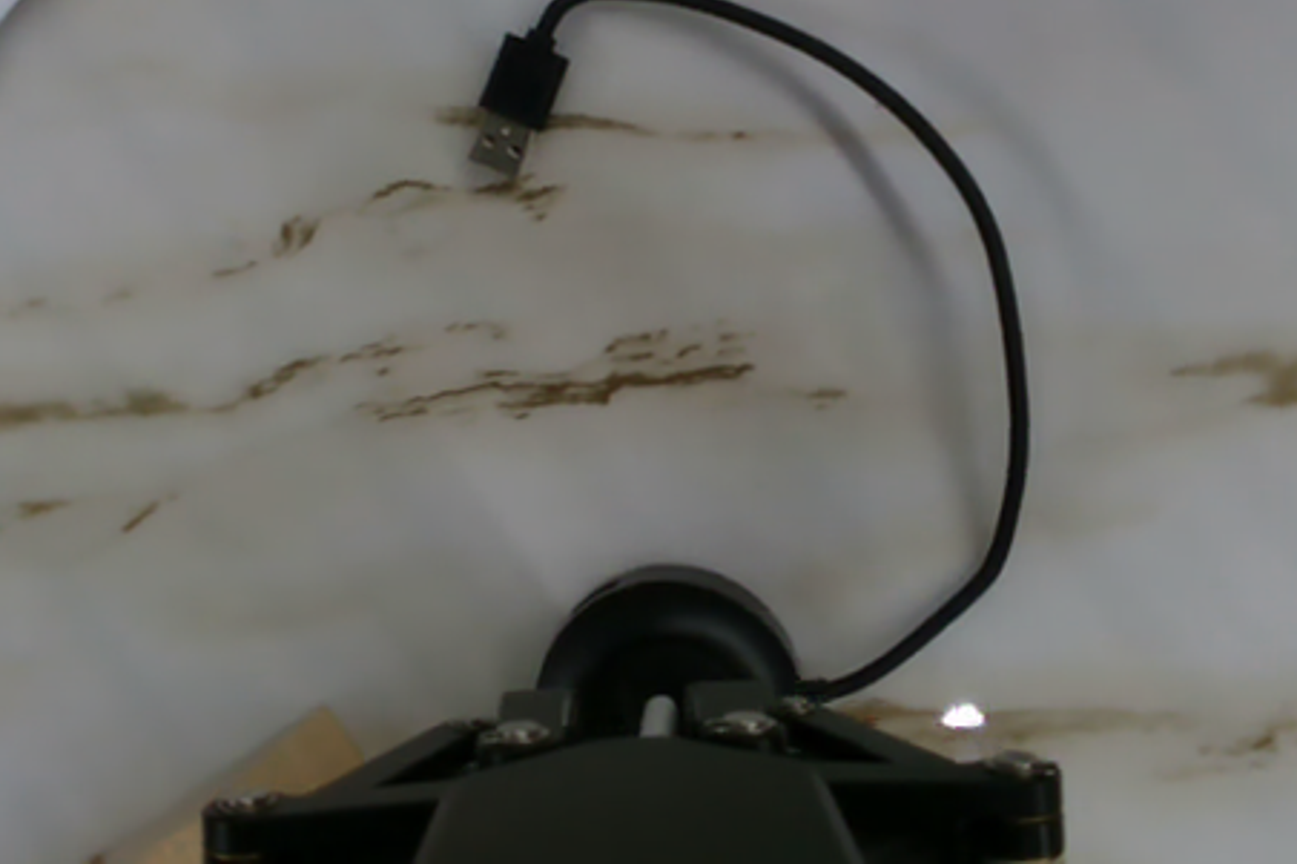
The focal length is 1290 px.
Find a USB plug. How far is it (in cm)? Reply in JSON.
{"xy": [529, 64], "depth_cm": 28.9}
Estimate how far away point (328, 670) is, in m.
0.306
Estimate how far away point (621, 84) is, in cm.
29.3
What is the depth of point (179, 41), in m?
0.301
